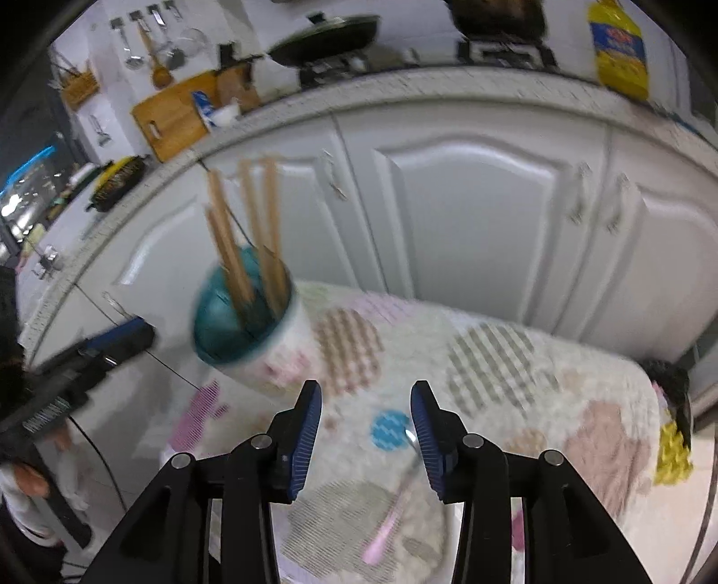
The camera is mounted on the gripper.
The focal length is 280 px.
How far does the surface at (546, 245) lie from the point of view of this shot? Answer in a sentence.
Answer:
It's about 40.0 centimetres away.
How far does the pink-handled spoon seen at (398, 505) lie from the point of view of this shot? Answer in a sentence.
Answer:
It's about 20.6 centimetres away.
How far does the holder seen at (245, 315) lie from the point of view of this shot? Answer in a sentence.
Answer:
It's about 28.2 centimetres away.
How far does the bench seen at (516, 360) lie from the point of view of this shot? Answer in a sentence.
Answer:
It's about 25.8 centimetres away.
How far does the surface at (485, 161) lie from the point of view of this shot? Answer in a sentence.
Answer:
It's about 34.1 centimetres away.
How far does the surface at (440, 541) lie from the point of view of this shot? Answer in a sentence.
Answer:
It's about 17.5 centimetres away.
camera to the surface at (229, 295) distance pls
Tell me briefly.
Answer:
Roughly 27.8 centimetres.
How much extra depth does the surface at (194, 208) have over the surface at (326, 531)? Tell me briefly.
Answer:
Just about 40.9 centimetres.
